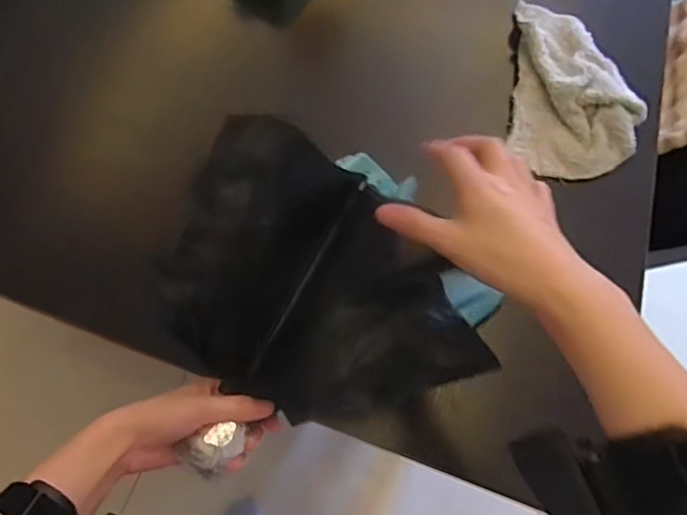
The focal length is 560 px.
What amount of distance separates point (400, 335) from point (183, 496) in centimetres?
100.8

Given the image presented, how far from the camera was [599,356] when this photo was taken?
0.944ft

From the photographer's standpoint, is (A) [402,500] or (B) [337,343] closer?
(B) [337,343]

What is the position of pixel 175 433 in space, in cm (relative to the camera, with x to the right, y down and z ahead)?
(-12.6, 12.9, 41.2)

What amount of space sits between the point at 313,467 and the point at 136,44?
1.24 meters

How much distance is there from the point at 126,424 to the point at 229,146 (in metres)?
0.21

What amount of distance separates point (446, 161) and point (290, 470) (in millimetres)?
1038

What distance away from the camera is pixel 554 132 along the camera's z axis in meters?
0.63

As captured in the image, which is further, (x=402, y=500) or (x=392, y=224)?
(x=402, y=500)

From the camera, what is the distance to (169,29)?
157.5cm

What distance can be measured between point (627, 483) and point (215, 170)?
0.30 metres

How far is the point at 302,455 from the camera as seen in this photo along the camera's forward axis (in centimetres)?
125.9

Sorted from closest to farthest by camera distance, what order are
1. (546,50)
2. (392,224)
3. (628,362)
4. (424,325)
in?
(628,362) → (392,224) → (424,325) → (546,50)

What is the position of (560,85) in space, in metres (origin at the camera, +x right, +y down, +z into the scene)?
(0.233, -0.191, 0.633)

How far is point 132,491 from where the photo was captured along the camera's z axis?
46.86 inches

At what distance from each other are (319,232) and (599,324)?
0.784 ft

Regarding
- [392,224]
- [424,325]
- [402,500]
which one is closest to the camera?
[392,224]

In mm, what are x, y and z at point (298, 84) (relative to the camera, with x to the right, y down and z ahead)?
(-153, -576, 1804)

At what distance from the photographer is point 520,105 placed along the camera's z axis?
63.9 cm

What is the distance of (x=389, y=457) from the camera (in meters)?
1.25

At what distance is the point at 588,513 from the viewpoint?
29.4cm

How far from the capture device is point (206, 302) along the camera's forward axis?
0.42 metres
